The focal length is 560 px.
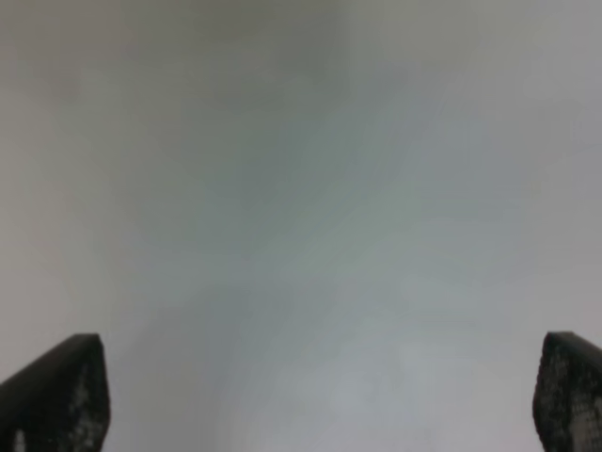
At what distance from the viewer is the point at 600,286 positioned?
0.792 ft

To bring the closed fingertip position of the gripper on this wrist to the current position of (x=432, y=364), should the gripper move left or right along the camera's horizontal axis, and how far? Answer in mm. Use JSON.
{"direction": "right", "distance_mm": 53}

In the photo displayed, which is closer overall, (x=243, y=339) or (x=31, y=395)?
(x=31, y=395)

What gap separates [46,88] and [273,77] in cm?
8.4

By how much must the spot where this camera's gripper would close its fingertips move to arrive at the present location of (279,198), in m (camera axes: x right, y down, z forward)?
(-0.012, -0.043, 0.107)

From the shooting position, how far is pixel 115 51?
211 mm

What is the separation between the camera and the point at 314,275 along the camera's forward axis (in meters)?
0.234

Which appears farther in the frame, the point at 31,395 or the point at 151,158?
the point at 151,158

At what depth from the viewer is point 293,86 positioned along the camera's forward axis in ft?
0.713

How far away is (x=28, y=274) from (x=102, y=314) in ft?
0.106

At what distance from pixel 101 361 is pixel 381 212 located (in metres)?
0.138

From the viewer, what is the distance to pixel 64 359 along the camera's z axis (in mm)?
103

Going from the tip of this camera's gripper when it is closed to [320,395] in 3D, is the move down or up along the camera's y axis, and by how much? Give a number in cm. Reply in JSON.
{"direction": "down", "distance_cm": 4.1}

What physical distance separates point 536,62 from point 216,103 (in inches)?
4.89

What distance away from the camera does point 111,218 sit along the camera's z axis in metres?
0.225

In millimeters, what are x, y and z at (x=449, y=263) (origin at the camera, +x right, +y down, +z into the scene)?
(62, 14, 236)

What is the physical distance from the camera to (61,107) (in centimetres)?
21.5

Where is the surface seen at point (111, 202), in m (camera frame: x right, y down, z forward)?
(-0.073, -0.010, 0.223)

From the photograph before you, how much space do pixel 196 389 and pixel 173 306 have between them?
3.8 cm

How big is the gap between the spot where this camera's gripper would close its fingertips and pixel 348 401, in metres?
0.135

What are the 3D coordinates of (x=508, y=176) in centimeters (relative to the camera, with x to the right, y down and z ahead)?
(8.4, -2.1, 23.0)

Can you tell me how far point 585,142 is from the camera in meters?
0.228

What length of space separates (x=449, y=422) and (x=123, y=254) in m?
0.157

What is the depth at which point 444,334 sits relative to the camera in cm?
24.2
